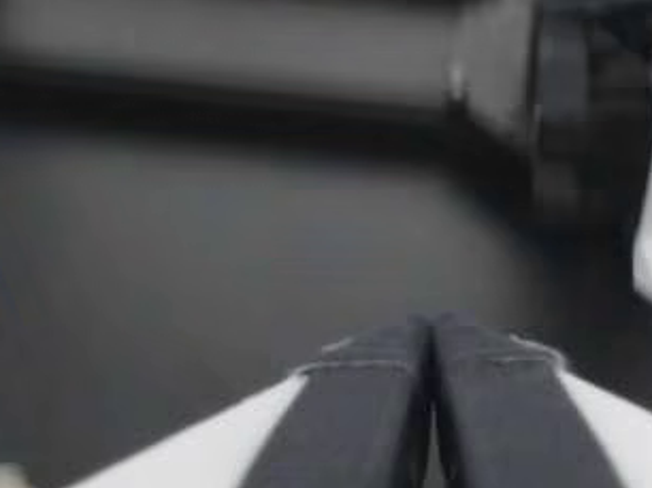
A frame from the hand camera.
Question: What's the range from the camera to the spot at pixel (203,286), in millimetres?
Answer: 552

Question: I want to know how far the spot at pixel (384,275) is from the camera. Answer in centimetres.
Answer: 56.6

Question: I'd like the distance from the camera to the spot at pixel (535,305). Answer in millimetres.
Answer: 551

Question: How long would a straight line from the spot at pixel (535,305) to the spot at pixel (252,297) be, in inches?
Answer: 4.5

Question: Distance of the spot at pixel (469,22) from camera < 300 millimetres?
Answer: No

